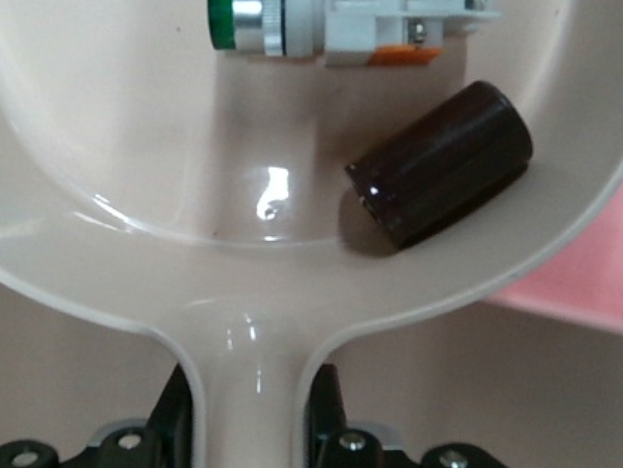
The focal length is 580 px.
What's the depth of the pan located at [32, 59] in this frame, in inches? approximately 7.7 inches
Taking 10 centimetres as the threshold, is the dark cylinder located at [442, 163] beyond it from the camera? yes
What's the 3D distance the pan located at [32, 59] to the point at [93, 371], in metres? approximately 0.238 metres
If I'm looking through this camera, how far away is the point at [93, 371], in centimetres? approximately 37.5 centimetres
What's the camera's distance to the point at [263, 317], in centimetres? approximately 15.9 centimetres
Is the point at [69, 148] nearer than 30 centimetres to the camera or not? yes
